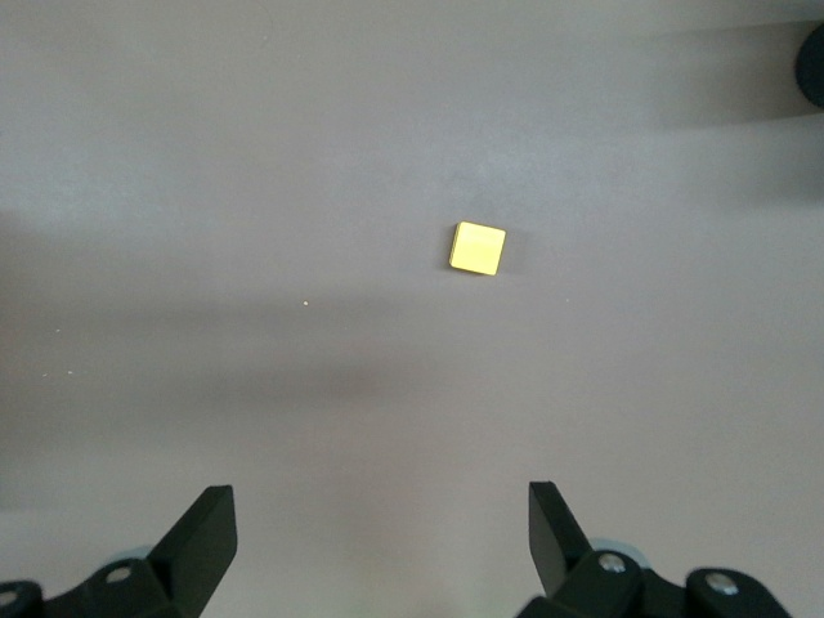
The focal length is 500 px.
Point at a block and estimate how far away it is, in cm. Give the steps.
Pixel: (478, 246)
Edges: (451, 243), (503, 254)
Apparent span = sqrt((503 - 451)^2 + (254 - 243)^2) = 53 px
Actual span ≈ 5.8 cm
Distance from the camera = focal length * actual span / apparent span = 500 * 5.8 / 53 = 54.7 cm
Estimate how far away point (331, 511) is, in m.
0.648
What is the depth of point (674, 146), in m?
0.560
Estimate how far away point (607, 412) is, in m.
0.616
